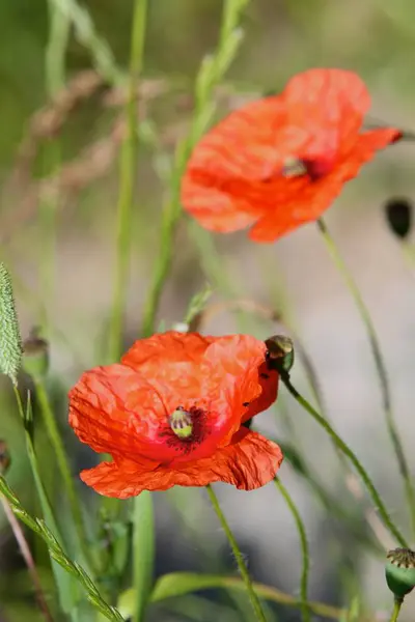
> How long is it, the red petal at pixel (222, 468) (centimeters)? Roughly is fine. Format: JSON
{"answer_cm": 5}
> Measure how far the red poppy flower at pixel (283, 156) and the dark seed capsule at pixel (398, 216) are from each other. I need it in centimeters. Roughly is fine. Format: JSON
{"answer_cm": 5}
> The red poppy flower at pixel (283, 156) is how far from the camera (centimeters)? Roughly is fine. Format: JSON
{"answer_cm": 44}
